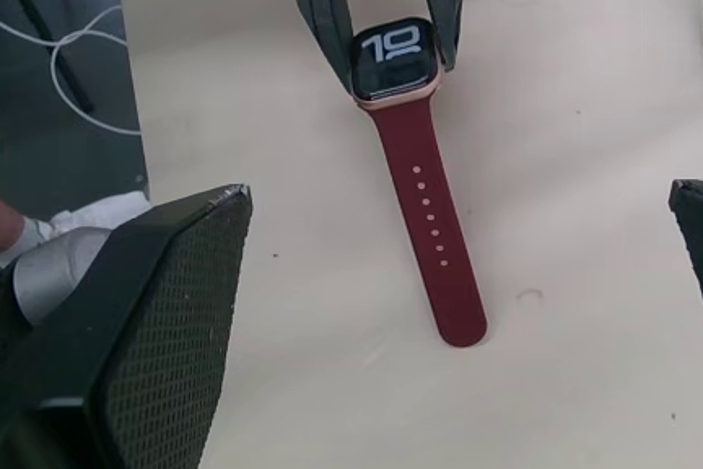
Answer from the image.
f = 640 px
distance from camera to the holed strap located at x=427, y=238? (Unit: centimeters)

23.9cm

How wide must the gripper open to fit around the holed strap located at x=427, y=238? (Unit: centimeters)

1.9cm

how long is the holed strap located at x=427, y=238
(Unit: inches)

3.8in

